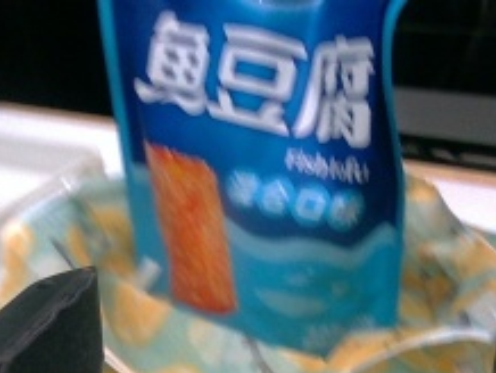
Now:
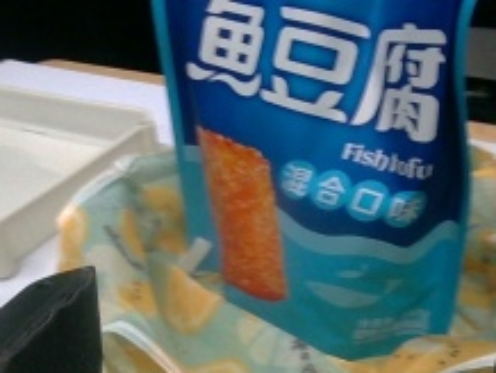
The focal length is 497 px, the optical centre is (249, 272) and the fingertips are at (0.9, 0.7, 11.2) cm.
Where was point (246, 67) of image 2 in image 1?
[193, 84]
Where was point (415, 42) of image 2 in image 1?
[346, 53]
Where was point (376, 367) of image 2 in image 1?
[326, 358]
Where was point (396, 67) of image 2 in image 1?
[331, 78]
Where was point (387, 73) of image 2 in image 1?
[324, 85]
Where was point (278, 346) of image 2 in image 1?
[229, 346]
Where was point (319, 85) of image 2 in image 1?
[262, 100]
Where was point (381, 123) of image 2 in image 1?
[320, 134]
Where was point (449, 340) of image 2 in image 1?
[393, 330]
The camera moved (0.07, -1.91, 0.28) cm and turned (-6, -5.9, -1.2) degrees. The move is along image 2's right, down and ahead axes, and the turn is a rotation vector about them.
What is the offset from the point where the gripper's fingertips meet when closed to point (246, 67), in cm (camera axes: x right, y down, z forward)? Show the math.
In image 1: (193, 84)
Lens distortion: small
Without the rotation = (193, 84) rotated by (6, 5.9, 1.2) degrees = (248, 22)
Shift in y = 22 - 67 = -45 px
Pixels from centre = 22 - 272 = -250 px
Depth = (focal length * move down - pixels from centre * move ahead) / shift = (497 * (-1.91) - (-250) * 0.28) / (-45) = (-949.27 - (-70)) / (-45) = -879.27 / (-45) = 19.5 cm
Right of the camera = (x - centre x) * depth / focal length = (246 - 249) * 19.5 / 497 = -0.1 cm
Down from the camera = (y - centre y) * depth / focal length = (67 - 272) * 19.5 / 497 = -8.0 cm
From the fingertips = (right, down, depth) - fingertips = (-0.1, -8.0, 19.5) - (0.9, 0.7, 11.2) = (-1.0, -8.7, 8.3) cm
Between the fingers? no
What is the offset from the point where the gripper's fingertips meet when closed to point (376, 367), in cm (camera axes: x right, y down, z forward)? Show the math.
In image 1: (326, 358)
Lens distortion: small
Without the rotation = (326, 358) rotated by (6, 5.9, 1.2) degrees = (377, 309)
Shift in y = 309 - 367 = -58 px
Pixels from centre = 309 - 272 = 37 px
Depth = (focal length * move down - pixels from centre * move ahead) / shift = (497 * (-1.91) - 37 * 0.28) / (-58) = (-949.27 - 10.36) / (-58) = -959.63 / (-58) = 16.5 cm
Right of the camera = (x - centre x) * depth / focal length = (376 - 249) * 16.5 / 497 = 4.2 cm
Down from the camera = (y - centre y) * depth / focal length = (367 - 272) * 16.5 / 497 = 3.2 cm
From the fingertips = (right, down, depth) - fingertips = (4.2, 3.2, 16.5) - (0.9, 0.7, 11.2) = (3.3, 2.5, 5.3) cm
Between the fingers? no
